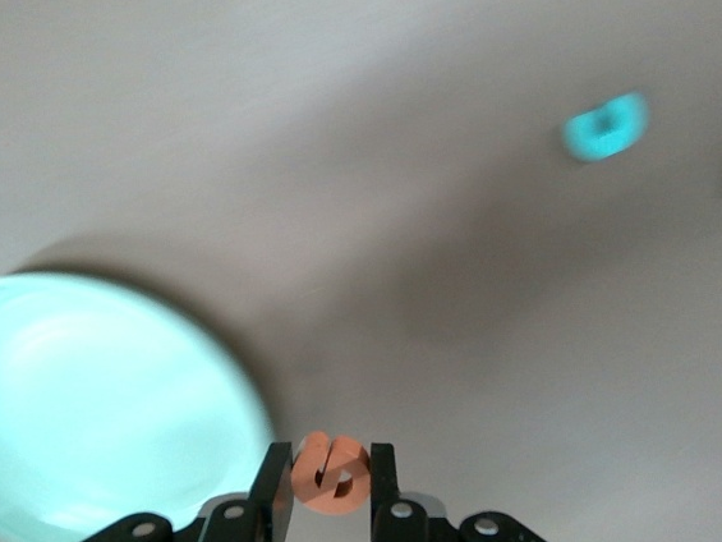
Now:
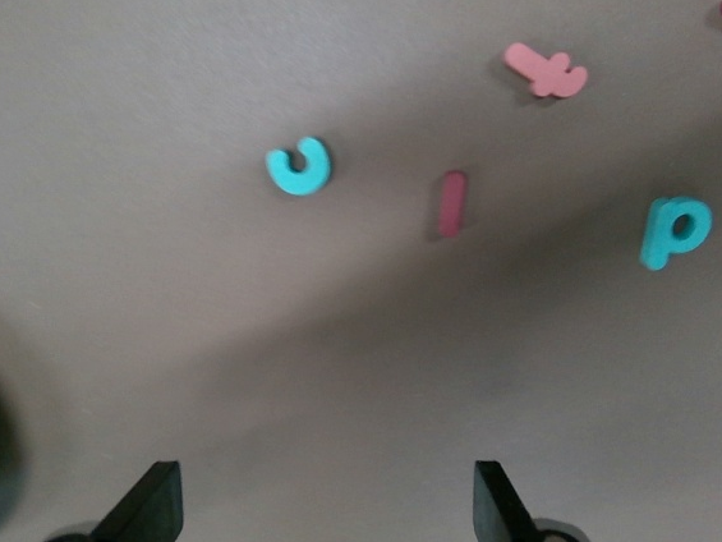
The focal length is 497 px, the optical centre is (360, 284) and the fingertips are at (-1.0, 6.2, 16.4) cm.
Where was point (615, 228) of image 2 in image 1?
out of view
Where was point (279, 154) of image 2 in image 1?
[590, 114]
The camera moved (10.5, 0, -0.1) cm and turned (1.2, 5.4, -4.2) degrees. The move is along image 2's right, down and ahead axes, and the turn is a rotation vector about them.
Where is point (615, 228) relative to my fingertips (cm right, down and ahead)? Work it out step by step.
Same point in image 1: out of view, so can't triangulate
Estimated depth ~ 22.4 cm
Right of the camera = (x - centre x) * depth / focal length = (615 - 360) * 22.4 / 497 = 11.5 cm
Down from the camera = (y - centre y) * depth / focal length = (228 - 284) * 22.4 / 497 = -2.5 cm
From the fingertips = (right, down, depth) - fingertips = (11.5, -2.5, 22.4) - (-1.0, 6.2, 16.4) = (12.5, -8.7, 6.0) cm
Between the fingers? no
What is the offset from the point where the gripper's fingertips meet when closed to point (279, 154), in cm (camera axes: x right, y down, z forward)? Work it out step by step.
Same point in image 1: (590, 114)
Lens distortion: small
Corrected for the turn = (590, 114) rotated by (-1.2, -5.4, 4.2) degrees = (545, 147)
Shift in x = 545 - 279 = 266 px
Pixels from centre = 545 - 360 = 185 px
Depth = (focal length * move right - pixels from centre * move ahead) / shift = (497 * 10.5 - 185 * (-0.1)) / 266 = (5218.5 - (-18.5)) / 266 = 5237 / 266 = 19.7 cm
Right of the camera = (x - centre x) * depth / focal length = (279 - 360) * 19.7 / 497 = -3.2 cm
Down from the camera = (y - centre y) * depth / focal length = (154 - 284) * 19.7 / 497 = -5.2 cm
From the fingertips = (right, down, depth) - fingertips = (-3.2, -5.2, 19.7) - (-1.0, 6.2, 16.4) = (-2.2, -11.4, 3.3) cm
Between the fingers? no
